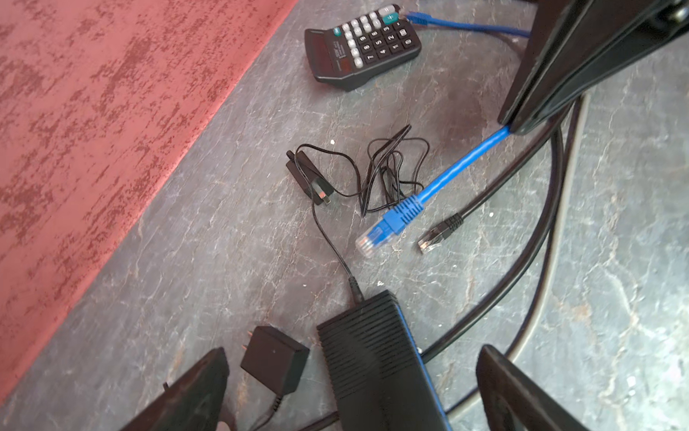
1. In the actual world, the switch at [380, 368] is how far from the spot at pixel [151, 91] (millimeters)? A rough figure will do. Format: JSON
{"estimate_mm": 501}
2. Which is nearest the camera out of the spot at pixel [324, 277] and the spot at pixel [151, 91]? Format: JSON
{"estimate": "spot at pixel [324, 277]"}
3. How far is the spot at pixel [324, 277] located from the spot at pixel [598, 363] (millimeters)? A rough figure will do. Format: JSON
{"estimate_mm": 211}
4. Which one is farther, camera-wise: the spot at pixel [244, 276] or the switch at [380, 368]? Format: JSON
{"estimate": "spot at pixel [244, 276]"}
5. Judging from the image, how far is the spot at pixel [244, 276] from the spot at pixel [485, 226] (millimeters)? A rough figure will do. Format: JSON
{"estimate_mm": 258}
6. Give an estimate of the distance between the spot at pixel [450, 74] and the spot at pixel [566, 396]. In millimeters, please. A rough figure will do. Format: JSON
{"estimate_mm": 300}
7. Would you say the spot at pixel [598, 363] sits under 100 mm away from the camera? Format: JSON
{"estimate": false}
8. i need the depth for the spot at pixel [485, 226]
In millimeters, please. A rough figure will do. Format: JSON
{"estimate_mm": 223}
